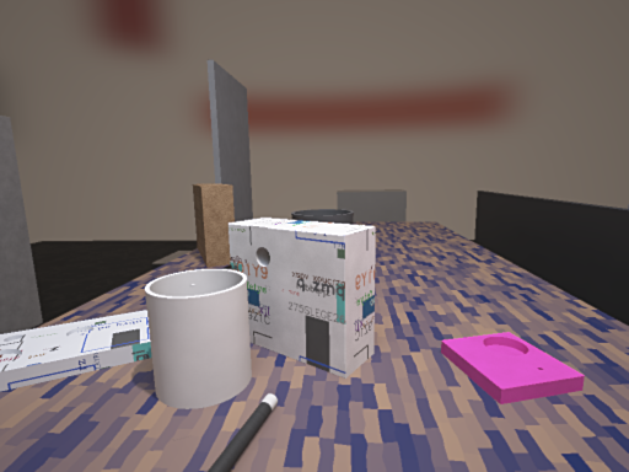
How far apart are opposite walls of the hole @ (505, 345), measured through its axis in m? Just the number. 0.038
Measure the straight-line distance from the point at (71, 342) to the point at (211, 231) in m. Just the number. 0.363
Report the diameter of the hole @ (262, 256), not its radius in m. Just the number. 0.020
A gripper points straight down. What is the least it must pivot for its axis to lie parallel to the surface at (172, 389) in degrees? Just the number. 0
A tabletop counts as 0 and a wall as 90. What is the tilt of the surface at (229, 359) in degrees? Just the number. 90
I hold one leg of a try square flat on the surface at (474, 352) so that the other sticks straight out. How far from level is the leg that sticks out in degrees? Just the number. 90
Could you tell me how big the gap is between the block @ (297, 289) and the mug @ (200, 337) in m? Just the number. 0.031
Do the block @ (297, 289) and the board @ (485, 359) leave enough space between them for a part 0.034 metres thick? Yes.
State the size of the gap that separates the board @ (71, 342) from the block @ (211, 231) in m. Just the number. 0.262
